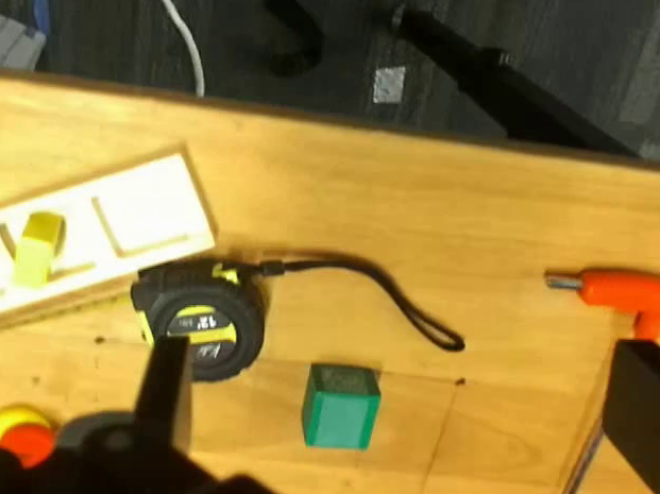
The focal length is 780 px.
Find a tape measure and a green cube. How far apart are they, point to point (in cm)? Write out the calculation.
Tape measure: at (205, 321), depth ≈ 39.6 cm
Green cube: at (341, 406), depth ≈ 43.2 cm
Difference across the image ≈ 8.9 cm
Depth difference = 43.2 - 39.6 = 3.6 cm
Distance = √(difference across the image² + depth difference²) = √(8.9² + 3.6²) = 9.6 cm
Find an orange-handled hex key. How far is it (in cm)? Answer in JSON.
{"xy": [646, 292], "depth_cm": 41.9}
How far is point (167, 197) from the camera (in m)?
0.39
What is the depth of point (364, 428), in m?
0.44
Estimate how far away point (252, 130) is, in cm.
38.6
